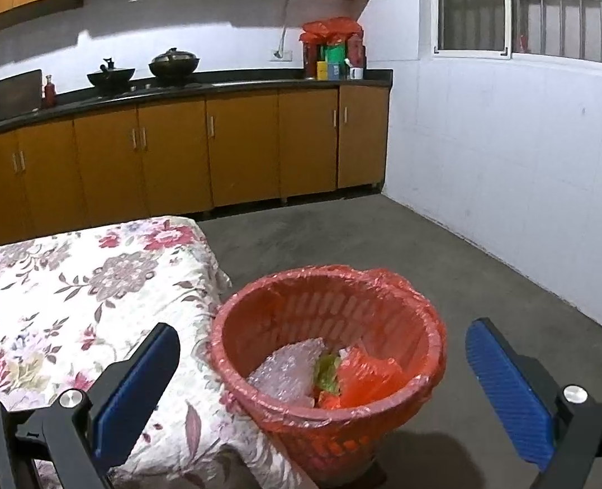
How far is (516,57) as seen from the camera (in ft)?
3.853

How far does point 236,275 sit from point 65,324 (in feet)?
3.539

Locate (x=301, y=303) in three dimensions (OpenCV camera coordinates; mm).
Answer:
(0, 92, 532)

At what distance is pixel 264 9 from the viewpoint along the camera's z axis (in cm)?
200.8

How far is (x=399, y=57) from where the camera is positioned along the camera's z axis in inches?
73.31

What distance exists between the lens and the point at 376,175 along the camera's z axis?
2.265 metres

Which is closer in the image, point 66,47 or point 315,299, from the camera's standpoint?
point 315,299

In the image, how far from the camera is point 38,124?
53.46 inches

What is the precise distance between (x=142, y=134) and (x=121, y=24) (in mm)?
934

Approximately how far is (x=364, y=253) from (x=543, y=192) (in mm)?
876

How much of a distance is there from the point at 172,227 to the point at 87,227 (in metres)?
1.400

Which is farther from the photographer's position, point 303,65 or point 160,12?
point 303,65

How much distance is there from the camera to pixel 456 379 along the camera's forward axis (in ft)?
2.914

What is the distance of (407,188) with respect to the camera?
209.0 cm

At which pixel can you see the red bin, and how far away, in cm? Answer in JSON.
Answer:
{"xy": [269, 309], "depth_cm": 50.5}

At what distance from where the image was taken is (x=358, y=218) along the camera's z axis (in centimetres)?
198.5

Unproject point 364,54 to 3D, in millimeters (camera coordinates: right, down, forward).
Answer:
(436, -1351, 2160)
